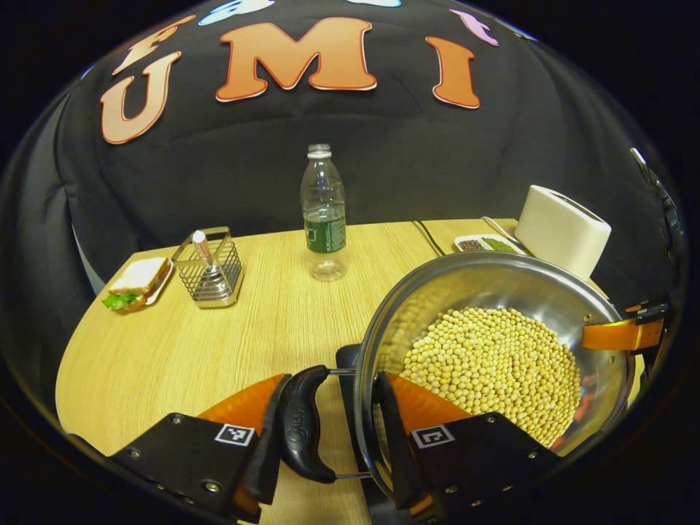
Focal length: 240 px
Need to know if pixel (x=262, y=376) is further from the camera than pixel (x=352, y=300).
Answer:
No.
what is the distance from camera to pixel (x=249, y=287) minus the distance to pixel (x=488, y=256)
(Unit: centimetres)
Answer:
Approximately 15.2 centimeters.
Which sits in front relative to the camera, pixel (x=484, y=361) or pixel (x=294, y=194)?
Answer:
Pixel (x=484, y=361), by the look of it.
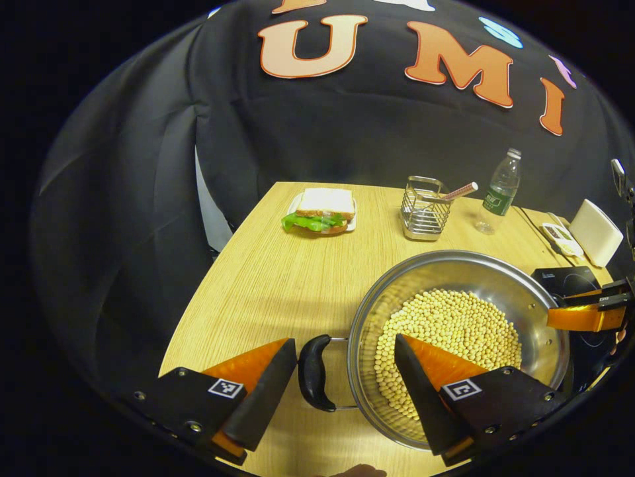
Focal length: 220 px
Need to know if pixel (x=425, y=136) is further from the camera than pixel (x=329, y=263).
Answer:
Yes.
what is the distance from camera to pixel (x=343, y=157) minus the distance to pixel (x=339, y=85)
(Unit: centimetres)
Answer:
Approximately 16.1 centimeters.
Which sits in front relative to the camera, pixel (x=391, y=324) or pixel (x=409, y=375)?
Answer:
Pixel (x=409, y=375), by the look of it.
